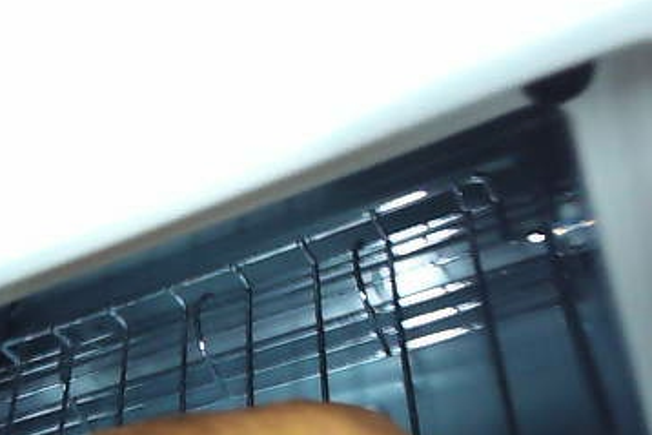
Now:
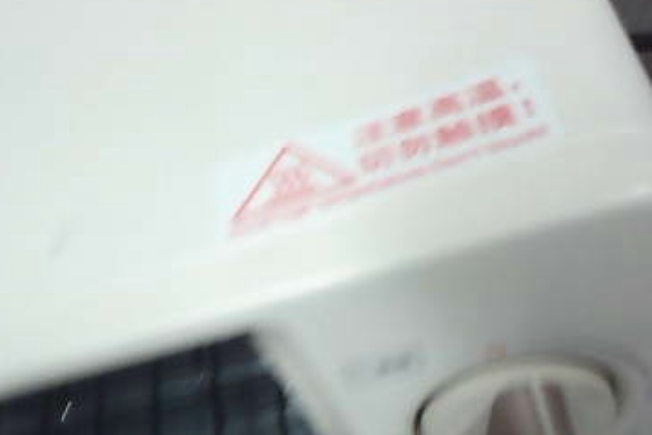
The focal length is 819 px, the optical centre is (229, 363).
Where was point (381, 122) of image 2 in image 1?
out of view
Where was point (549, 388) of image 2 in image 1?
out of view
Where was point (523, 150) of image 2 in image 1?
out of view
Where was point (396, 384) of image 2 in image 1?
out of view
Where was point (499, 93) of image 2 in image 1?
out of view
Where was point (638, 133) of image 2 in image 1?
out of view
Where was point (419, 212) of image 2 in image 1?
out of view
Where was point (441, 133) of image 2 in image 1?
out of view
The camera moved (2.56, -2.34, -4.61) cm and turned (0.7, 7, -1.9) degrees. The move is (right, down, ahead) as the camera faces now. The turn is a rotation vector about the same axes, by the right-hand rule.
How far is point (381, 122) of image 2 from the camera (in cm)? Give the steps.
In image 1: out of view, so can't triangulate
Depth ≈ 13.5 cm
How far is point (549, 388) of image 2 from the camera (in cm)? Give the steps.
In image 1: out of view, so can't triangulate
Depth ≈ 14.2 cm
